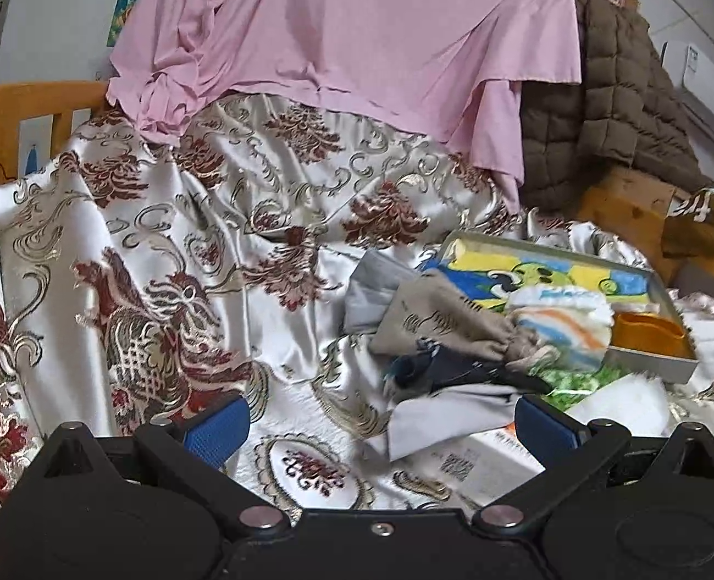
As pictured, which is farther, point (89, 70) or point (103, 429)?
point (89, 70)

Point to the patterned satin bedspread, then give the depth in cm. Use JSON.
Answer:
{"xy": [158, 250], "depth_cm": 33.5}

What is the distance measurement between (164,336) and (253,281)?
0.17m

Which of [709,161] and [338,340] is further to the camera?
[709,161]

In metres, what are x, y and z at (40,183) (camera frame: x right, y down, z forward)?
(-0.425, -0.143, 0.416)

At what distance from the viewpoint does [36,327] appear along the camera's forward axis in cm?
17.9

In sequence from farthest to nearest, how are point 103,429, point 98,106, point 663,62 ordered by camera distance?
point 663,62
point 98,106
point 103,429

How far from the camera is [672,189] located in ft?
2.11

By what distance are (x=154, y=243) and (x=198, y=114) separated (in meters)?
0.56

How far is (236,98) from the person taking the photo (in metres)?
0.78

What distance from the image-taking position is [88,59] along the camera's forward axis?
0.91 meters

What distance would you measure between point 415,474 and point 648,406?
0.18m

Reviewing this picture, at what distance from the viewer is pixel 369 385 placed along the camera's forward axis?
0.32 metres

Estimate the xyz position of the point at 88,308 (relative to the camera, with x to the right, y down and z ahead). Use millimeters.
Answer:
(-151, 9, 196)

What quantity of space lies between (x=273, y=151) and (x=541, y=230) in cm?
54.3

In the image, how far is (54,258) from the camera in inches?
8.88

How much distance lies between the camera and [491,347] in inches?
12.39

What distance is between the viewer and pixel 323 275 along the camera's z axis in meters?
0.52
